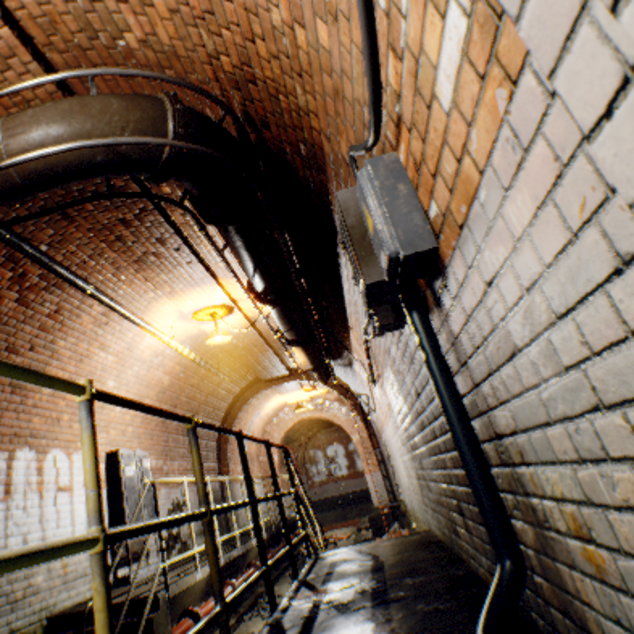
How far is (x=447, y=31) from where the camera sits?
113 centimetres

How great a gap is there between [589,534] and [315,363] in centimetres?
773

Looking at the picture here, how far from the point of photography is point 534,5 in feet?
2.08

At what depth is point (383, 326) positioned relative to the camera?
9.32ft

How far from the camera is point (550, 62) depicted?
648mm

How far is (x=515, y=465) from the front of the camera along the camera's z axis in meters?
1.89

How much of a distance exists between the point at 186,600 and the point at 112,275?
450cm

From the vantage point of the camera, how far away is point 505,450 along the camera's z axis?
1.95m

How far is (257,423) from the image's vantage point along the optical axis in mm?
19314

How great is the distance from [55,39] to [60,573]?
633 cm

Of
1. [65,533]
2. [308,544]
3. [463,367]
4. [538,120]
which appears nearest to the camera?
[538,120]

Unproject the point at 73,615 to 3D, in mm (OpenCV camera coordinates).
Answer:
(-2893, 3468, 6092)

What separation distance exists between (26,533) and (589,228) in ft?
22.9

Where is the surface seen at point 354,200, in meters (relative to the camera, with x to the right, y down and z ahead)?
(0.15, -0.53, 2.32)

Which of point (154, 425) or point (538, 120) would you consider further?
point (154, 425)

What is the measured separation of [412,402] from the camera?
13.7ft

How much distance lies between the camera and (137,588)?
7.02 m

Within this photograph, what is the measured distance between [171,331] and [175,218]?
369 centimetres

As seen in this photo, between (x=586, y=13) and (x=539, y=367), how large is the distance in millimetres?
938

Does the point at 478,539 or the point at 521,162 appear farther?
the point at 478,539

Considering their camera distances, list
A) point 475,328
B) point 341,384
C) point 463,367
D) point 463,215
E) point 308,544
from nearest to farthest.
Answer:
1. point 463,215
2. point 475,328
3. point 463,367
4. point 308,544
5. point 341,384

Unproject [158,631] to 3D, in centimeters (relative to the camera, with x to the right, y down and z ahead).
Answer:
(-179, 343, 588)

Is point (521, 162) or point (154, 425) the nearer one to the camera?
point (521, 162)
